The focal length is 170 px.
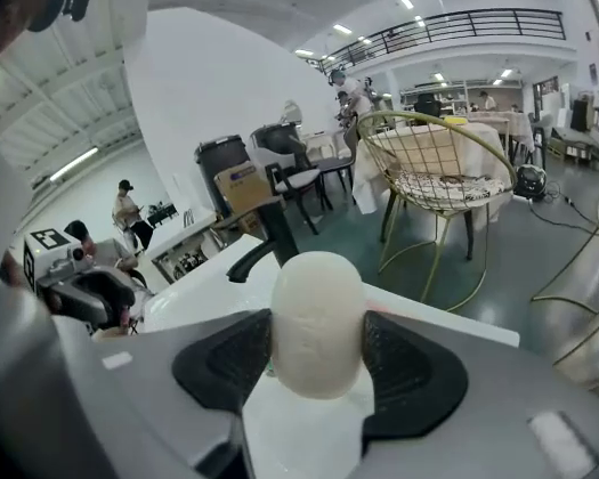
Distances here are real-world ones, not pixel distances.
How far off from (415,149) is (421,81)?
6046 mm

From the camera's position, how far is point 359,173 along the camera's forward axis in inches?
33.08

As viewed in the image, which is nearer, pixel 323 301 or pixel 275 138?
pixel 323 301

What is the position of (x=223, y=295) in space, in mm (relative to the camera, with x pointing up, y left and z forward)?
(-161, 219, 467)

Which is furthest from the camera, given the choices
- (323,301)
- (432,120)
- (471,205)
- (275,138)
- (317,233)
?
(275,138)

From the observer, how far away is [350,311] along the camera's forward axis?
0.092m

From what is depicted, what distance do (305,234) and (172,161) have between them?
1582 millimetres

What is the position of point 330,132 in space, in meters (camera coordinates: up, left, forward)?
(2.390, -0.651, 3.378)

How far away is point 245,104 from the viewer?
2130 mm

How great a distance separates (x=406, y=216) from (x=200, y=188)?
7.204 ft

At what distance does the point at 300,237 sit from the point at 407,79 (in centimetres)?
598.0

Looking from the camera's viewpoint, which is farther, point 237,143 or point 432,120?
point 237,143

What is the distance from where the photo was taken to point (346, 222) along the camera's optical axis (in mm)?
1393

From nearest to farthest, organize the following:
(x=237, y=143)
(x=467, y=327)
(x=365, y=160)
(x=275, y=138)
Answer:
(x=467, y=327) → (x=365, y=160) → (x=237, y=143) → (x=275, y=138)

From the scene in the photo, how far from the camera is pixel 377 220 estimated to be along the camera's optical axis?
4.184 ft

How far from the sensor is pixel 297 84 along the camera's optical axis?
104.13 inches

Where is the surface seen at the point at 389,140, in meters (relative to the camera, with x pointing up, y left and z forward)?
(0.409, -0.368, 0.584)

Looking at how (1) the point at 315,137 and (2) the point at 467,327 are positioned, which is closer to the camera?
(2) the point at 467,327

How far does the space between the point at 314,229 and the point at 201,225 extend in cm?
80.3

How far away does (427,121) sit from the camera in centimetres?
24.0

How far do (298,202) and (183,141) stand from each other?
1605 millimetres

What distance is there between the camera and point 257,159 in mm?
1308

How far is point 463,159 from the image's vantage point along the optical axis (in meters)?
0.425
